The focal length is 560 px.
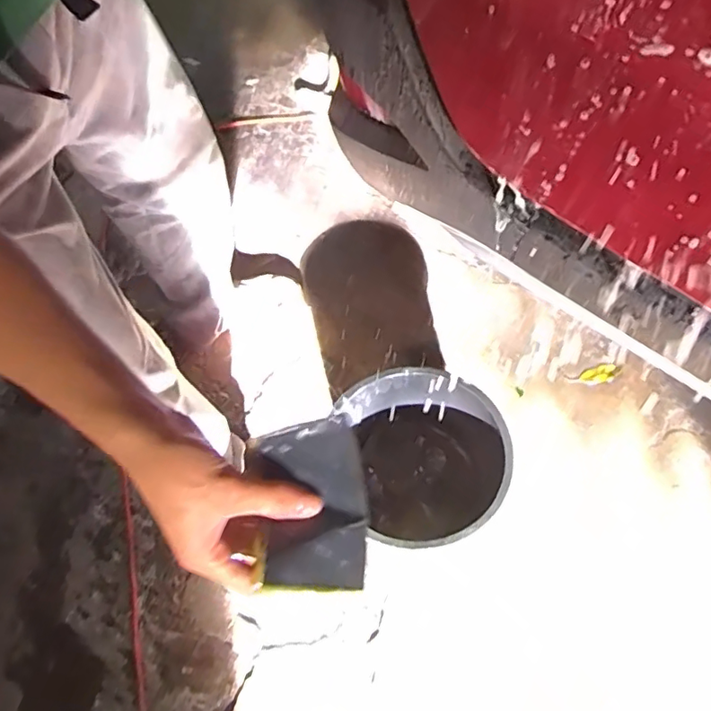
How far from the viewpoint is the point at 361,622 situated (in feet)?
2.979

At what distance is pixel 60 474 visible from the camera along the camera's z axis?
1008mm

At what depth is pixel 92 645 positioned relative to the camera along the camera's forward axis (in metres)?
0.825

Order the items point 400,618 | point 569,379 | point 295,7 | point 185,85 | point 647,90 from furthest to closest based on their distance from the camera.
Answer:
point 295,7 > point 569,379 > point 400,618 > point 185,85 > point 647,90

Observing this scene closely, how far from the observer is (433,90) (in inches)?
19.45

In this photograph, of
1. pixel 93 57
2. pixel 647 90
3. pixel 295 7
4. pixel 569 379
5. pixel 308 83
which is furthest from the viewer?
pixel 295 7

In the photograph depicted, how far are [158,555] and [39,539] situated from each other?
19.9cm

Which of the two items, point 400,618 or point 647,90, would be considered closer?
point 647,90

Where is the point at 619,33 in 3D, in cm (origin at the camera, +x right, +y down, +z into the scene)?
(15.7, -19.1, 33.2)

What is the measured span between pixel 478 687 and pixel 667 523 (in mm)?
411

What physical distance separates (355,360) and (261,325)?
207 millimetres

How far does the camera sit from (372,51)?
53.0 cm

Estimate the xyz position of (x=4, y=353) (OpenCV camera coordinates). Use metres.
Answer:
(-0.219, -0.001, 0.349)

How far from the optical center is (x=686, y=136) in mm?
344

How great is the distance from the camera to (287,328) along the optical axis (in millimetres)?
1105

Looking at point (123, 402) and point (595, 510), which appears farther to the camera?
point (595, 510)

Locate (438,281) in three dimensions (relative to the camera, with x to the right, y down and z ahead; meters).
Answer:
(0.170, -0.152, 1.149)

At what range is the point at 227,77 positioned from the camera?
4.683 ft

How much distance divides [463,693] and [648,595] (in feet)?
1.157

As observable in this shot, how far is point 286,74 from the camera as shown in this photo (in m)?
1.388

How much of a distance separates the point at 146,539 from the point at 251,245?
0.614 metres

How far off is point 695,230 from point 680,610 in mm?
799

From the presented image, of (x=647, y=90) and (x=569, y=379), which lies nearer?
(x=647, y=90)
